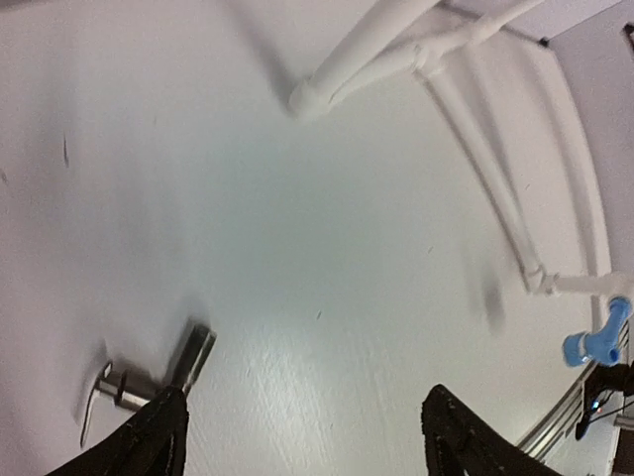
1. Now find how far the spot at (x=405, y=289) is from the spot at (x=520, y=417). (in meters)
0.33
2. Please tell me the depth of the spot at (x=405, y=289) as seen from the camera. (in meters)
0.33
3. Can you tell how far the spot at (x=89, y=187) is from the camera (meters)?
0.23
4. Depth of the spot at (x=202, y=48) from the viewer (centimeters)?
28
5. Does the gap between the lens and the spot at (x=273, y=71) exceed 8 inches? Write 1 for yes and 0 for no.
1
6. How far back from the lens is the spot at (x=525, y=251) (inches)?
16
